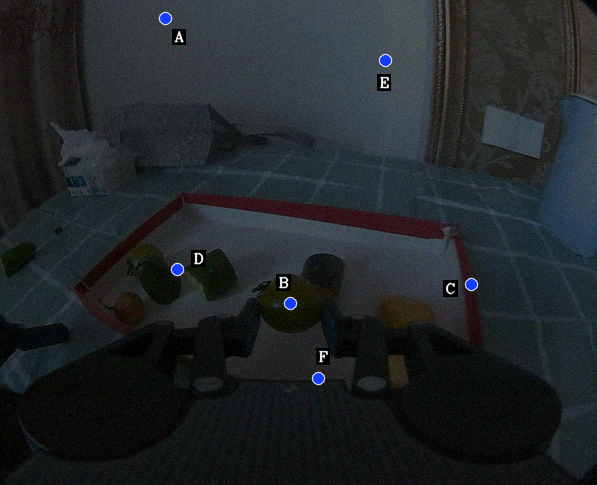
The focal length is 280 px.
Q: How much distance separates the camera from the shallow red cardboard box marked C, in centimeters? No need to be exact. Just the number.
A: 18
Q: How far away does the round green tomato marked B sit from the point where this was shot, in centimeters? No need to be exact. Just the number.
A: 13
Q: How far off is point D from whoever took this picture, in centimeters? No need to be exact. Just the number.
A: 26
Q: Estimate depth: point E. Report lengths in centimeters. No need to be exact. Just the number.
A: 54
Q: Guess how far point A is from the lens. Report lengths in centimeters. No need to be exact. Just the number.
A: 59
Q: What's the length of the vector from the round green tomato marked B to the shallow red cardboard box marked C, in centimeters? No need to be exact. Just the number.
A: 15
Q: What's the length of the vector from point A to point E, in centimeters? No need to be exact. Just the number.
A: 67
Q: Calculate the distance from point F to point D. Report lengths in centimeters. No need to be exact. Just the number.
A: 17
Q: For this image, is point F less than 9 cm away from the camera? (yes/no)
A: No.
